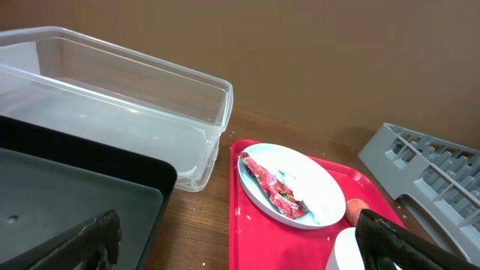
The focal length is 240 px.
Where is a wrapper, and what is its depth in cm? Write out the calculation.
Position in the image: (274, 190)
Opposite edges: (241, 153), (299, 217)
Span in pixels = √((299 - 241)² + (217 - 153)²) = 86 px
Actual span ≈ 13.2 cm
Depth = focal length · actual span / span in pixels = 240 · 13.2 / 86 = 36.8 cm
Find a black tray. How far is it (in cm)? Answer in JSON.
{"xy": [67, 196], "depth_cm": 26.4}
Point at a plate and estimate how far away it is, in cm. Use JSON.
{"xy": [322, 184], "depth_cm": 43.1}
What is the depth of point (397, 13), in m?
0.503
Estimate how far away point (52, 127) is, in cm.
34.1
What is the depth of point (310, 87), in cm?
59.0
